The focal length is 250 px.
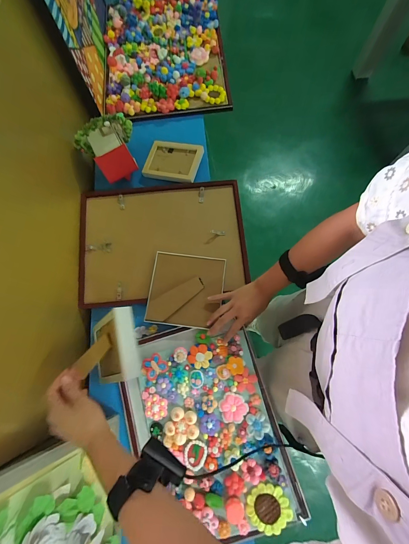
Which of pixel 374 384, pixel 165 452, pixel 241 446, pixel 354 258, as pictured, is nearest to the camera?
pixel 374 384

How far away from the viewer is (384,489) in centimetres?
18.2

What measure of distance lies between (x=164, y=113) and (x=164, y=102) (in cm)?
3.2

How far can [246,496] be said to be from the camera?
498mm

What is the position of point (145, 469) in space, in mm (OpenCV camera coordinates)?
(-77, 256, 327)

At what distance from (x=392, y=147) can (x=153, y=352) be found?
1902 mm

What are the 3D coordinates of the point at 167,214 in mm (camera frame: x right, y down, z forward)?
(-96, -151, 662)

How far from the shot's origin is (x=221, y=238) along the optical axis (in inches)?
25.50

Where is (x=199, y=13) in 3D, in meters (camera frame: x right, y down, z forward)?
(-0.016, -0.847, 0.823)

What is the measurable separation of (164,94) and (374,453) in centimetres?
90.4

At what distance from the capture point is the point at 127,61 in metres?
0.811

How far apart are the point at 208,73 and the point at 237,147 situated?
0.969 metres

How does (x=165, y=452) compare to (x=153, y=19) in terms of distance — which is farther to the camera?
(x=153, y=19)

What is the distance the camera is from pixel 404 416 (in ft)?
0.590

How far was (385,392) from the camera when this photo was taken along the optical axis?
0.195 m

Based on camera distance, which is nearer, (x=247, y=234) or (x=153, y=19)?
(x=153, y=19)

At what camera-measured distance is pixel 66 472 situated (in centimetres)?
41.3

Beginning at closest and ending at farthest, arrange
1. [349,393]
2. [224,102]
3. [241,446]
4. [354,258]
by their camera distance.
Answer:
[349,393]
[354,258]
[241,446]
[224,102]

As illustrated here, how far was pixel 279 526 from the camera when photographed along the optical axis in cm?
47.4

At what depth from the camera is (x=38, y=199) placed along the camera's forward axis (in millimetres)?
579

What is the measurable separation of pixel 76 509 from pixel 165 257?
492mm

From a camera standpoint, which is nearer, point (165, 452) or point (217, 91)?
point (165, 452)

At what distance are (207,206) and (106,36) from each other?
0.707 meters
